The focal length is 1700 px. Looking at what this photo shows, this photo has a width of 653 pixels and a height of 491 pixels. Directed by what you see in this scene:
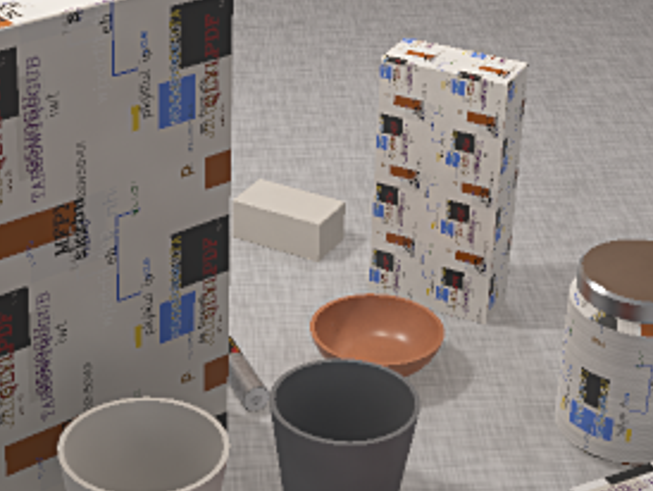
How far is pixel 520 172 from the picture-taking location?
137.7 cm

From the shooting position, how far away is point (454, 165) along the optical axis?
1.125 m

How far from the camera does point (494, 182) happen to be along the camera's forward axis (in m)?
1.117

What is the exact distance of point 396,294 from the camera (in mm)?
1190

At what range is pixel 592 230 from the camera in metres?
1.296

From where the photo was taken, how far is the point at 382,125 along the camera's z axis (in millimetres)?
1135

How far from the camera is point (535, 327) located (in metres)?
1.169

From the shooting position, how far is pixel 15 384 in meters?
0.917

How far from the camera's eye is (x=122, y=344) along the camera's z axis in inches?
37.74
